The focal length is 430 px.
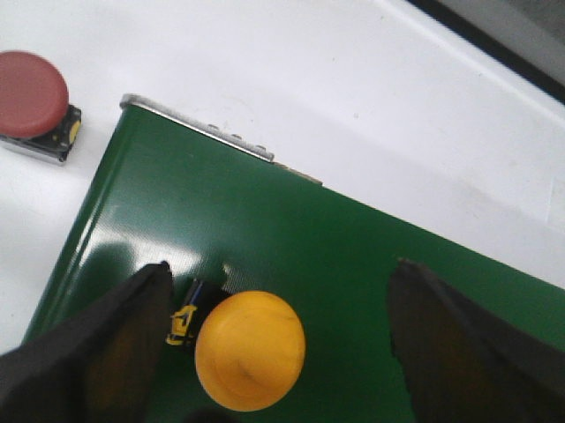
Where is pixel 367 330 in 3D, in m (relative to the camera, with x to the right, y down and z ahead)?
(0.047, 0.077, 0.242)

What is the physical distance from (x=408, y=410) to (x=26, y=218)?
9.47 inches

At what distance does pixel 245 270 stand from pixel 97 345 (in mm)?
146

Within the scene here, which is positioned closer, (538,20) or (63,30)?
(63,30)

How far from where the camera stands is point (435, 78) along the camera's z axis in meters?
0.379

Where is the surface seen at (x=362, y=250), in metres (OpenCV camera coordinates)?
(0.045, 0.034, 0.248)

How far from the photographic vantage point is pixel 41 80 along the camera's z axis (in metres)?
0.194

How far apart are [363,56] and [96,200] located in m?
0.243

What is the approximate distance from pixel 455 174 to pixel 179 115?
0.826 feet

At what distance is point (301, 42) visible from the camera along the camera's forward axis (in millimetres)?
334

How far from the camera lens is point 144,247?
0.206 m

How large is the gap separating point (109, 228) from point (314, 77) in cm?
19.9

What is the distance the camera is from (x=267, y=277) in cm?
22.6

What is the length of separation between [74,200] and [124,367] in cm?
19.4

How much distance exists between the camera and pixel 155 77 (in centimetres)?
28.6

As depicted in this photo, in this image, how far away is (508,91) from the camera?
16.09 inches

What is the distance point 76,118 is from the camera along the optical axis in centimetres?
22.9

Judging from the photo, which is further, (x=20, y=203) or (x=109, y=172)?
(x=20, y=203)

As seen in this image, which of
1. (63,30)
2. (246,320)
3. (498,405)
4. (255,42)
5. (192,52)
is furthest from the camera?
(255,42)

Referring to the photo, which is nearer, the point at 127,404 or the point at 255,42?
the point at 127,404

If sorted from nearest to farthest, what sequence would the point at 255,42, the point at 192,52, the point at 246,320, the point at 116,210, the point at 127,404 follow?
the point at 127,404 < the point at 246,320 < the point at 116,210 < the point at 192,52 < the point at 255,42

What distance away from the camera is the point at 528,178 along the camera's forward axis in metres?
0.401

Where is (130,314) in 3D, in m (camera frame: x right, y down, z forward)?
(-0.033, 0.026, 0.093)
